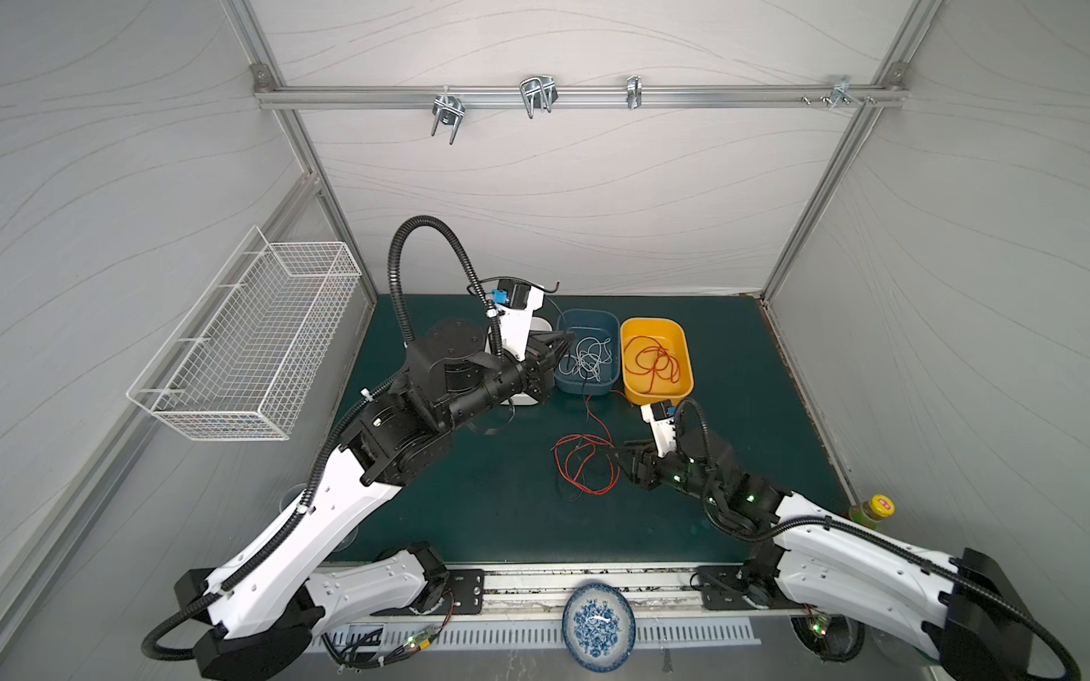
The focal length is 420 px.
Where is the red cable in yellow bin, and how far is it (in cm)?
(643, 354), 109.7 cm
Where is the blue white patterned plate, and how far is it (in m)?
(599, 628), 0.709 m
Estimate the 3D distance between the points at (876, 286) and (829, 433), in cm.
37.5
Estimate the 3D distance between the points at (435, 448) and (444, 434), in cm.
1.6
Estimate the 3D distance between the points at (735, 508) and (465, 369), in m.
0.454
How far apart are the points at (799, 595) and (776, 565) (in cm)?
4.4
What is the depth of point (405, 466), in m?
0.388
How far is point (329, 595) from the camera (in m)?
0.492
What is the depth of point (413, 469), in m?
0.394
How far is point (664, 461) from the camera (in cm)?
69.1
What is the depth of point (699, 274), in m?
1.222
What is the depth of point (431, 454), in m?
0.404
